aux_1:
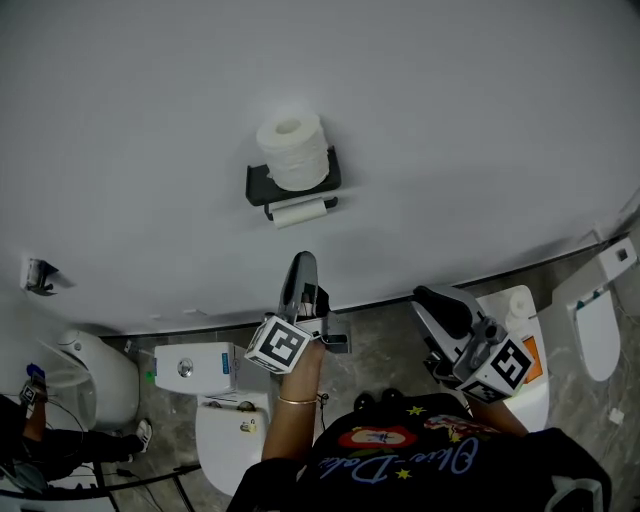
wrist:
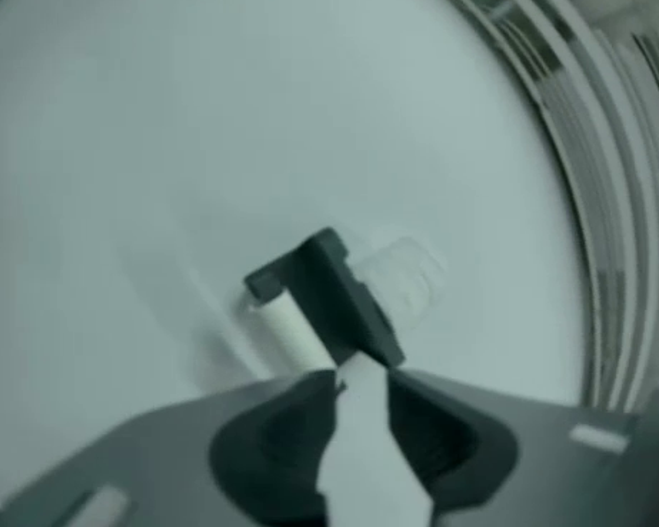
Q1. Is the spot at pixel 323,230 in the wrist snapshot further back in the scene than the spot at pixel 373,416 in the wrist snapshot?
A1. No

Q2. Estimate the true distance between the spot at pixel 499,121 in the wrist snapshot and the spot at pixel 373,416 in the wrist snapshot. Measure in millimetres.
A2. 959

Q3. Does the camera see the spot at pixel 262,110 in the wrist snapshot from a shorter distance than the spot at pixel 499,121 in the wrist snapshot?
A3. Yes

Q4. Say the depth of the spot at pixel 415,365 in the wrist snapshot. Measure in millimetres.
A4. 331

